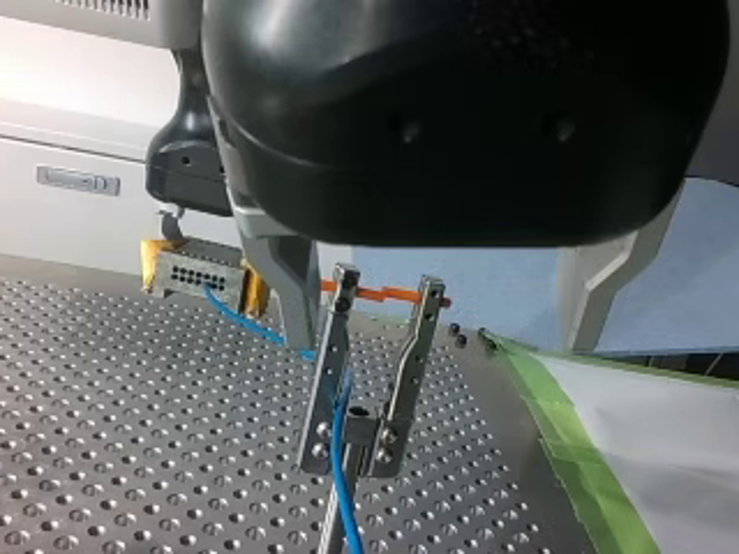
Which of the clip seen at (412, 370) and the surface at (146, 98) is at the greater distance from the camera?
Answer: the surface at (146, 98)
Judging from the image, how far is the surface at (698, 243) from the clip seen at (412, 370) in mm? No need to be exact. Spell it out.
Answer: eight hundred thirty-four millimetres
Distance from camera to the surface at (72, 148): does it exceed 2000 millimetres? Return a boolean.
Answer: false
